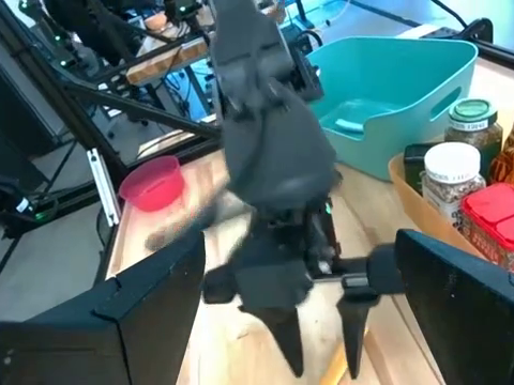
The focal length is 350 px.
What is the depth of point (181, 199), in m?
0.62
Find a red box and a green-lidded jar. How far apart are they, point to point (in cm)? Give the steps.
Red box: at (513, 229), depth ~ 26.5 cm
Green-lidded jar: at (474, 128), depth ~ 34.4 cm
Gap in the image plane ~ 9.2 cm
Depth gap = 34.4 - 26.5 = 7.9 cm
Straight-line distance = sqrt(gap in the image plane**2 + depth gap**2) = sqrt(9.2**2 + 7.9**2) = 12.1 cm
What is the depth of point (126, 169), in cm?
69.5
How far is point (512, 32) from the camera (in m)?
2.38
